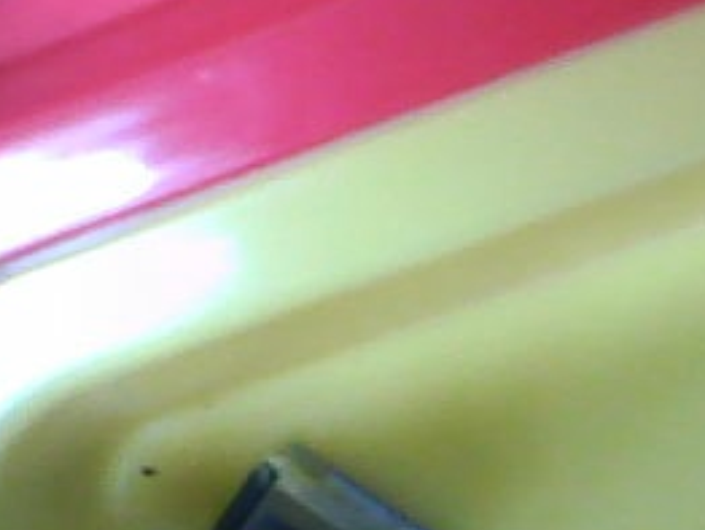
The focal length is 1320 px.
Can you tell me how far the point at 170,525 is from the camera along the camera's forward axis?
17.3cm

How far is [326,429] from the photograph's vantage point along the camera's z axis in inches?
6.80

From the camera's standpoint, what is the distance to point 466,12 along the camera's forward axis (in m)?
0.14

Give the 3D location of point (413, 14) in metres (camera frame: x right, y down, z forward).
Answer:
(0.006, -0.026, 0.143)

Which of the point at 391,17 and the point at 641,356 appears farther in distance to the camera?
the point at 641,356

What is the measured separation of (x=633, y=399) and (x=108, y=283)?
0.07 metres

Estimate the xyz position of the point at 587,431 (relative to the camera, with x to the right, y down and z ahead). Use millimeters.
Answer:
(30, 22, 173)

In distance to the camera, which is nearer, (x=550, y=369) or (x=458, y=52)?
(x=458, y=52)

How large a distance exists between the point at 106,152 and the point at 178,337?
0.02 m

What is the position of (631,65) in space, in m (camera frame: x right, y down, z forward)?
(0.028, -0.020, 0.140)

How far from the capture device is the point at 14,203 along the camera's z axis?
0.14 m

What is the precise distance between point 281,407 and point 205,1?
0.172 feet

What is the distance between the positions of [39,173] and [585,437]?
78 millimetres

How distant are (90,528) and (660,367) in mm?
76

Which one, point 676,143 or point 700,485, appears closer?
point 676,143

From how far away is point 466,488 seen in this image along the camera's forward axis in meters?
0.17

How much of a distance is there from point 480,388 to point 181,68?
0.06m

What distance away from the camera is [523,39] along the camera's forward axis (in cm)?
14.3

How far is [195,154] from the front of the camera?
143mm

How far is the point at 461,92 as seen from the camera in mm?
143

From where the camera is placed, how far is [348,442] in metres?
0.17
